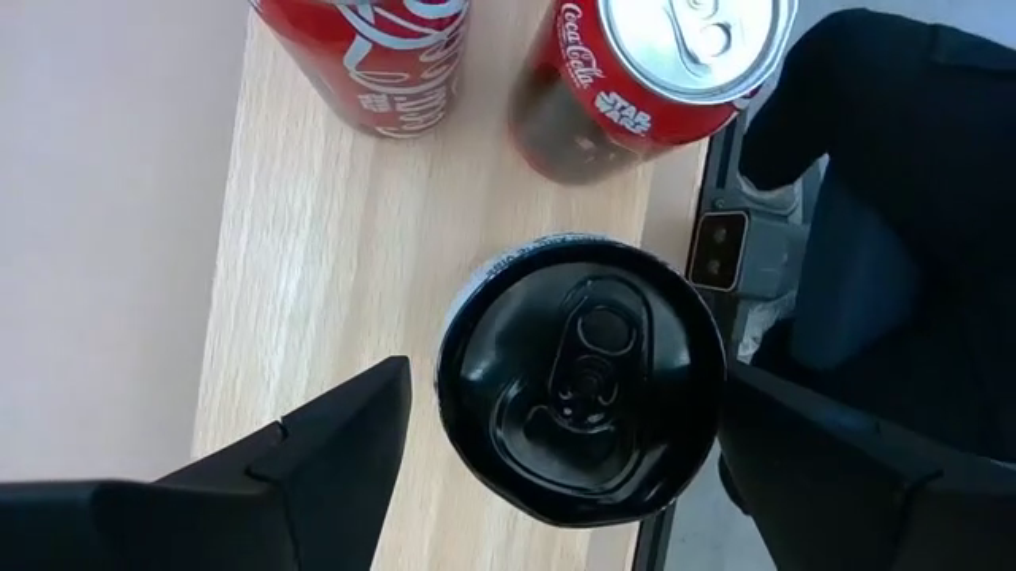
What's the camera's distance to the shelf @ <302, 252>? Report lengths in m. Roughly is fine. 0.24 metres.
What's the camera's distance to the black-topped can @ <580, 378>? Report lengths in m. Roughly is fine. 0.09 metres.
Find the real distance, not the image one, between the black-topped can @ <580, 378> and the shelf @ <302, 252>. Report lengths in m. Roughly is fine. 0.19 metres.
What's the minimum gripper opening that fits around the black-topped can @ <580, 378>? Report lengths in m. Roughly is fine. 0.05 metres.
